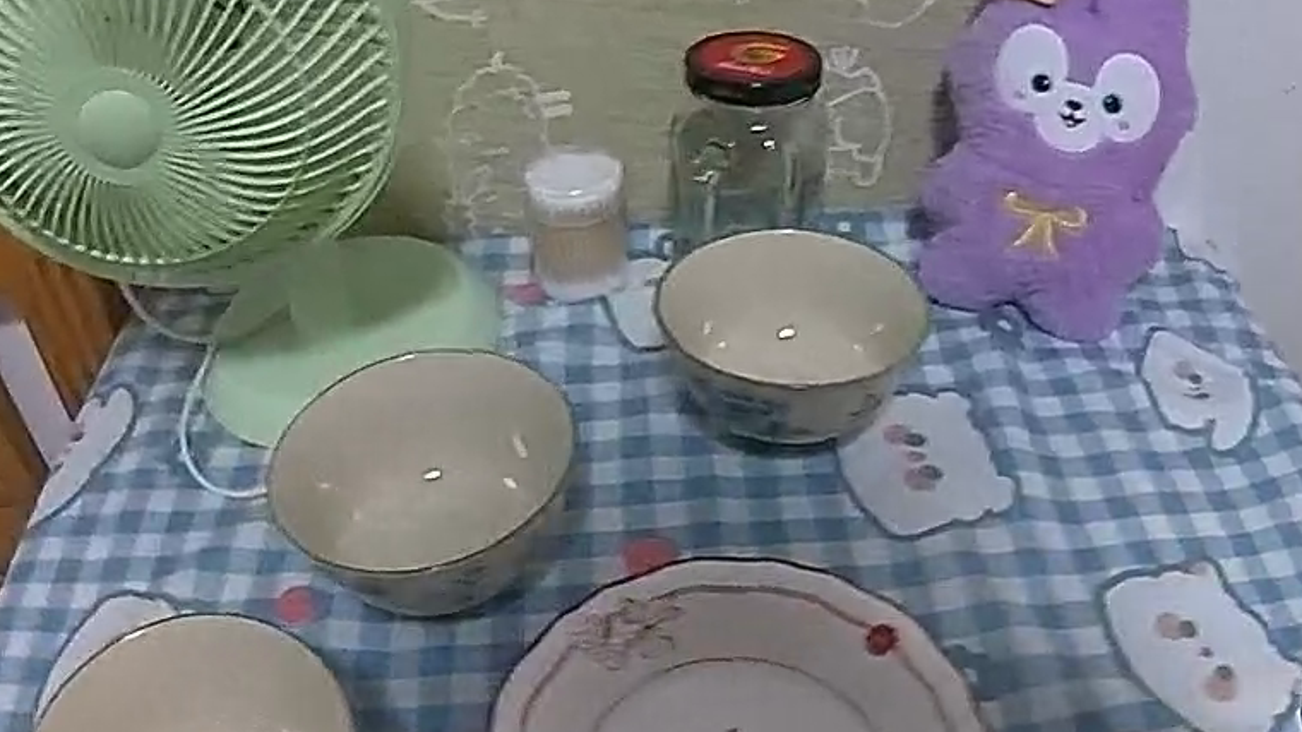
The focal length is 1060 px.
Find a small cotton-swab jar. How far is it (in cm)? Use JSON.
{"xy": [578, 225], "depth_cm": 54.6}
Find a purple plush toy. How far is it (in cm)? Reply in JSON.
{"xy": [1066, 139], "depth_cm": 51.5}
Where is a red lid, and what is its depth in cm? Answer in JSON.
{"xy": [754, 66], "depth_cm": 49.6}
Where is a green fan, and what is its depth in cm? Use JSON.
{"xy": [167, 71], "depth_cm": 30.7}
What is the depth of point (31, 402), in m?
0.647
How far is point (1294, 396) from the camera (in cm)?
53.3
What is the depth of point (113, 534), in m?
0.449
